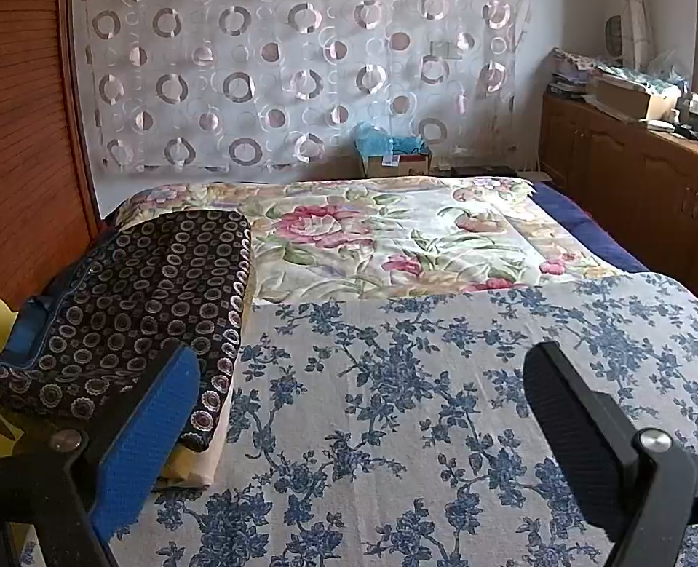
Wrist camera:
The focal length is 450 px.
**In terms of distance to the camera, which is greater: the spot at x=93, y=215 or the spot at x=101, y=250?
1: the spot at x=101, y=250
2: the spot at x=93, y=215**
2: the spot at x=93, y=215

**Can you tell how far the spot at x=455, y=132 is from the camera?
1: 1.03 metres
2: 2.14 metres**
2: 2.14 metres

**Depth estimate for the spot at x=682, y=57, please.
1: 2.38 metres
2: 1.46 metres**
2: 1.46 metres

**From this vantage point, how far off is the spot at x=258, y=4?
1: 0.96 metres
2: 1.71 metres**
2: 1.71 metres

